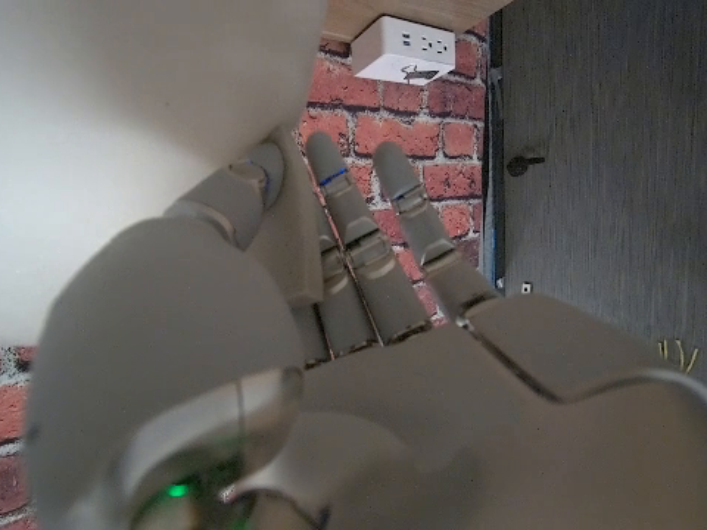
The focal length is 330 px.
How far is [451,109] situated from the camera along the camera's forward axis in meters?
0.640

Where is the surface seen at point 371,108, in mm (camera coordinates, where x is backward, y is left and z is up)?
(-539, -26, 230)

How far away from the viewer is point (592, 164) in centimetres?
138.4

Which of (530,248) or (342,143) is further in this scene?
(530,248)

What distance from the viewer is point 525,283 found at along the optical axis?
168.5 cm

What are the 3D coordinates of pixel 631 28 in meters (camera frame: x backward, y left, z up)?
(-1.256, -0.919, 0.729)

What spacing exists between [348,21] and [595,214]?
1.334m

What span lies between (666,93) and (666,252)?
1.539 ft

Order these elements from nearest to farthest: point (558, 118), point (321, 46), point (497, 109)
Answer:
point (321, 46) < point (558, 118) < point (497, 109)

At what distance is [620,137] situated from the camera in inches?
51.41

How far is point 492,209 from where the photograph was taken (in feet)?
5.837

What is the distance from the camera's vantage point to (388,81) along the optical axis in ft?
1.819

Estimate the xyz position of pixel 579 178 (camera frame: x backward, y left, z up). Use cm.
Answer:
(-143.0, -87.7, 31.0)

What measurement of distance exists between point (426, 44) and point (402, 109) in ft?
0.346

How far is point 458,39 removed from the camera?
0.634 meters

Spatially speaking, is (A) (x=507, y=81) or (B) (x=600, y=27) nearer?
(B) (x=600, y=27)

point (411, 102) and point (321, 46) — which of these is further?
point (411, 102)

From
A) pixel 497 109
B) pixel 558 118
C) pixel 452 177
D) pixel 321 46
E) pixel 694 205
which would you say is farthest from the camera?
pixel 497 109

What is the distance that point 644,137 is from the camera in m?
1.255

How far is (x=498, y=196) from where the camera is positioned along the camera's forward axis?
1.742 m

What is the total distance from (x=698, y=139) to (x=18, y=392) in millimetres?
1696

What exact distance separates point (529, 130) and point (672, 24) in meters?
0.473

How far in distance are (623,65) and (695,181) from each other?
0.430 m
